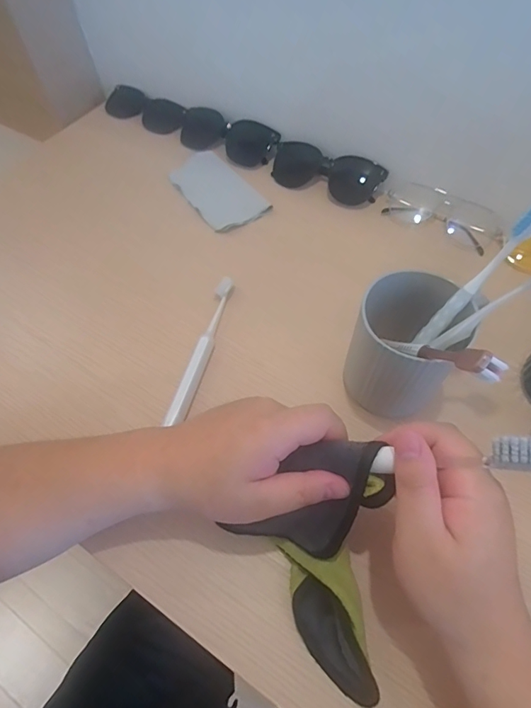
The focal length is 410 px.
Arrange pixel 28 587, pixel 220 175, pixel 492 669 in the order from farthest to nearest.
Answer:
pixel 28 587 > pixel 220 175 > pixel 492 669

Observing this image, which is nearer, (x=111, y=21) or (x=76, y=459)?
(x=76, y=459)

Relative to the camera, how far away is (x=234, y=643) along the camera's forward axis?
0.943 feet

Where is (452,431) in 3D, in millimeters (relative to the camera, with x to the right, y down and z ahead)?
(109, 45, 240)

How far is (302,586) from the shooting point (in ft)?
0.948

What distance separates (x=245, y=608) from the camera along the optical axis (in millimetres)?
294

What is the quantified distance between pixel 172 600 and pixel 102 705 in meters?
0.256

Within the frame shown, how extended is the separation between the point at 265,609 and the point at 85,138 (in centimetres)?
59.5

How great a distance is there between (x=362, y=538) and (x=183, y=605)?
0.463 feet

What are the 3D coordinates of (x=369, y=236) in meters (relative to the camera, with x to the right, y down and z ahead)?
(0.123, -0.140, 0.488)

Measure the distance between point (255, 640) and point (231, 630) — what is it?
19mm

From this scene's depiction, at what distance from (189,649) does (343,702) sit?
0.933ft

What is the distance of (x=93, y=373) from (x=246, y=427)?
21.9cm

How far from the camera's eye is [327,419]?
10.17 inches

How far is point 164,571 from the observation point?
30.8 cm

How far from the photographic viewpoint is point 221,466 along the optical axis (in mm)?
245

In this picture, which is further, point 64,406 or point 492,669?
point 64,406

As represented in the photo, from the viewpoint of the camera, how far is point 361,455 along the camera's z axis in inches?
9.66

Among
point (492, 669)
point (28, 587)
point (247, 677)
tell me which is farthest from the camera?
point (28, 587)

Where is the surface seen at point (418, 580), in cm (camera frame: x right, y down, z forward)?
(7.9, 11.7, 21.2)

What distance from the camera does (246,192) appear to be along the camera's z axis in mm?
505

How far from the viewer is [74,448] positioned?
11.23 inches

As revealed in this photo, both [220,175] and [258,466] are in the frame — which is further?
[220,175]
